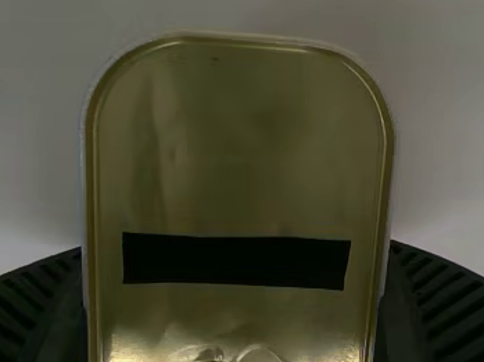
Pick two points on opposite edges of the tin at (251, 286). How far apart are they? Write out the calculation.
Actual size ~ 5.8 cm
Edges: (84, 285), (381, 288)
Size in pixels = sqrt((381 - 84)**2 + (288 - 285)**2) = 297 px
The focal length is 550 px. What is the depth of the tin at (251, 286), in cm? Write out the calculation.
Distance = focal length * actual size / size in pixels = 550 * 5.8 / 297 = 10.7 cm
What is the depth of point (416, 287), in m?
0.101
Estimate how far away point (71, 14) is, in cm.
13.6
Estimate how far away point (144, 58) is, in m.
0.096
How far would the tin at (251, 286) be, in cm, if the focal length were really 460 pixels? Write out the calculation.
Distance = focal length * actual size / size in pixels = 460 * 5.8 / 297 = 9.0 cm
